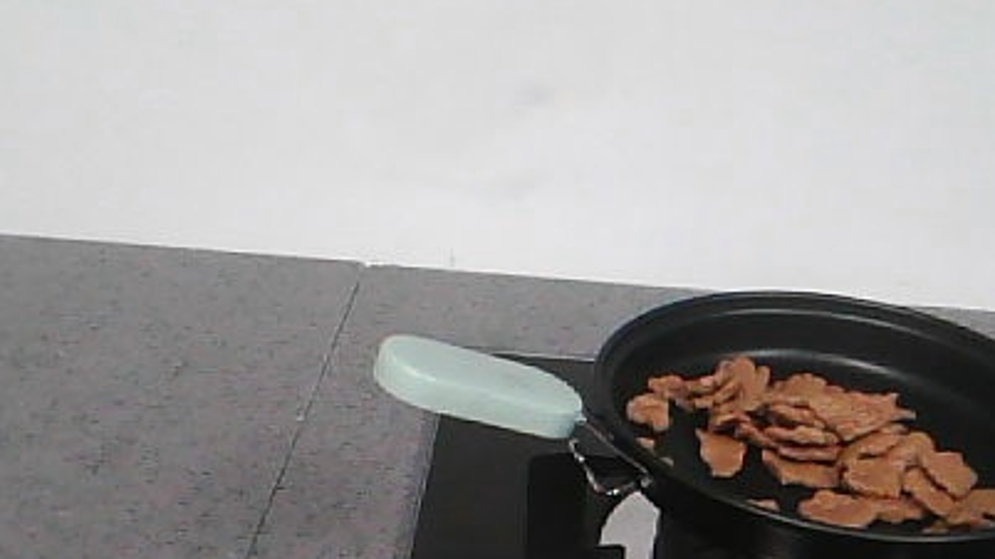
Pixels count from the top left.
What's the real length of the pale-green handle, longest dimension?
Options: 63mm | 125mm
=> 63mm
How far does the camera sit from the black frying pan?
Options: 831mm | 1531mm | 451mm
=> 451mm
